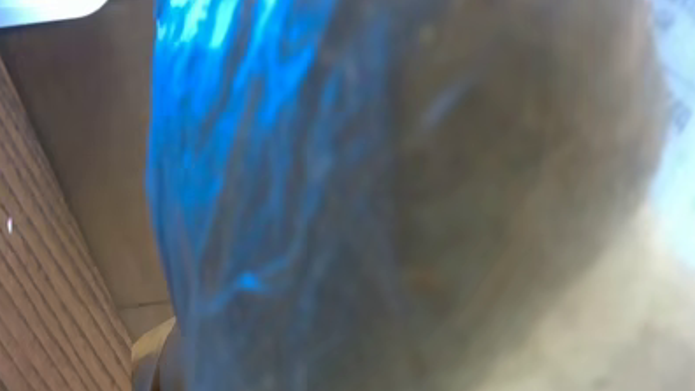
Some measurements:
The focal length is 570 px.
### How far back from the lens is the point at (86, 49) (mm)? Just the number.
237

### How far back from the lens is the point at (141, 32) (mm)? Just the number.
231

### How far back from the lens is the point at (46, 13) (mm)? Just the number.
143

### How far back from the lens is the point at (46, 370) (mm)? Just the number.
224

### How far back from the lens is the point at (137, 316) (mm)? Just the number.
287

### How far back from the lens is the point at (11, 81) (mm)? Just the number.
230

